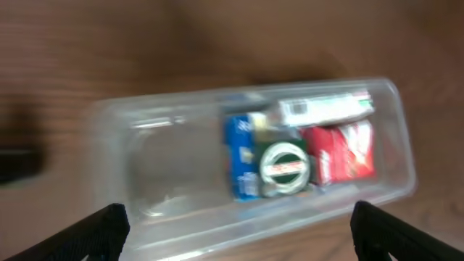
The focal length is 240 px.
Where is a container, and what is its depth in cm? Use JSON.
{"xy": [109, 145], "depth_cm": 26.5}
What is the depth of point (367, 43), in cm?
39.7
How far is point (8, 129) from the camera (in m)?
0.24
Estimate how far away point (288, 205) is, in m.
0.32
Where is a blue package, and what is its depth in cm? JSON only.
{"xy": [238, 156], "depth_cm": 27.5}
